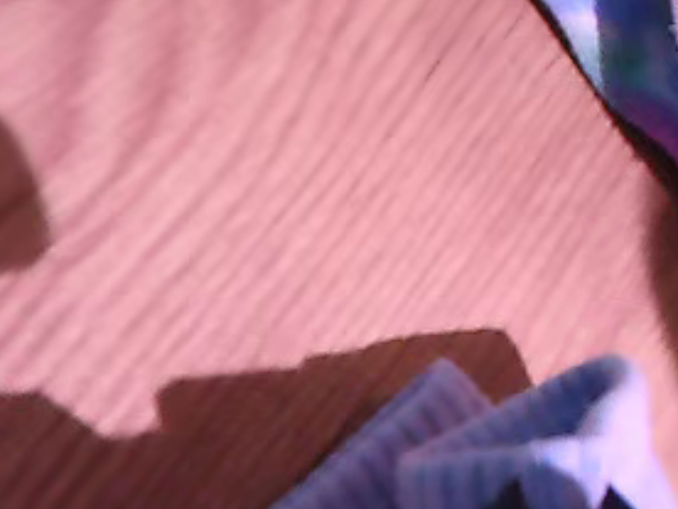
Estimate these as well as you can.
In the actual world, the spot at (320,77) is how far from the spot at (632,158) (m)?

Straight line: 0.066 metres.

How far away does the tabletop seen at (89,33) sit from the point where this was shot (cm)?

Roughly 19.5 centimetres from the viewpoint.

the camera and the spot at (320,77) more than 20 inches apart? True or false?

false

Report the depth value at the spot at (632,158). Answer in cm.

22.1 centimetres.

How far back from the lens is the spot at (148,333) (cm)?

Roughly 18.2 centimetres.

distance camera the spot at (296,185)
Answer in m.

0.198 metres, roughly.

